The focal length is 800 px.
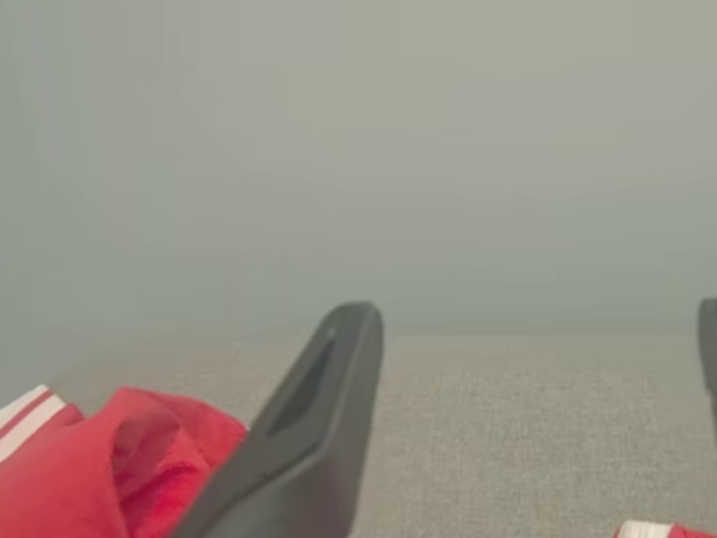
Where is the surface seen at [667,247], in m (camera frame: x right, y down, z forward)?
(0.281, -0.020, 0.700)

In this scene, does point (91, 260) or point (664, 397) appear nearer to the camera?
point (664, 397)

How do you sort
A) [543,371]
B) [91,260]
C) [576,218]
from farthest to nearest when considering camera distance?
[91,260]
[576,218]
[543,371]

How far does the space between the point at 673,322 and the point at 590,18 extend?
11.75 inches

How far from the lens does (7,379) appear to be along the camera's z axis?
883 mm

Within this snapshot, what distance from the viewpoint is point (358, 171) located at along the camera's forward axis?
2.374 ft

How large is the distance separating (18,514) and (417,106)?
20.26 inches

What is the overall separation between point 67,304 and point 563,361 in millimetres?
548

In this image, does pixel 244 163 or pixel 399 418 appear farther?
pixel 244 163

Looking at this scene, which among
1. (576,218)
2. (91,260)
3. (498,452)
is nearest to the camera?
(498,452)

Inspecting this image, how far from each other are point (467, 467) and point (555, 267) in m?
0.40

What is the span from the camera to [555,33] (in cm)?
64.1

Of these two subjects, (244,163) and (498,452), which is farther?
(244,163)

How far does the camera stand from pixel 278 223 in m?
0.76

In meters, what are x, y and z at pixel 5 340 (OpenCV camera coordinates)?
(-0.333, 0.069, 0.864)

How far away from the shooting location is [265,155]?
732mm

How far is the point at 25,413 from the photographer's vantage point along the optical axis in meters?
0.41

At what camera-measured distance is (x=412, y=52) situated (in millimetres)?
670

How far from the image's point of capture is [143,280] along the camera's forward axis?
0.81 meters

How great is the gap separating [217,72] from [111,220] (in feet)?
0.57

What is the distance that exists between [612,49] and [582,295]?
9.09 inches

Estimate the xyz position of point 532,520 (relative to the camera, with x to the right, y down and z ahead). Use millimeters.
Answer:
(69, 103, 319)

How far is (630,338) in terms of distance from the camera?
17.99 inches
